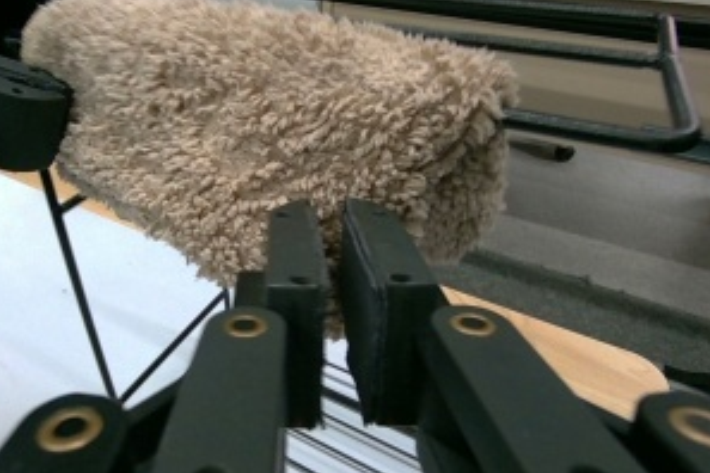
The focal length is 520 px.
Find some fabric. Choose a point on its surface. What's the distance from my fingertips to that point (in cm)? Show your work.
Where the fingertips would meet: pixel (322, 247), depth ≈ 11.2 cm
Fabric: pixel (254, 106), depth ≈ 12.9 cm
Ahead = object depth - fingertip depth = 12.9 - 11.2 = 1.7 cm
Right of the fingertips ≈ -1.5 cm
Down from the fingertips ≈ -3.4 cm
Straight-line distance = sqrt(ahead^2 + right^2 + down^2) = sqrt(1.7^2 + (-1.5)^2 + (-3.4)^2) = 4.1 cm
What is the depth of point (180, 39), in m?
0.134
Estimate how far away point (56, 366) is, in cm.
38.4
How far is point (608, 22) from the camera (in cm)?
80.7
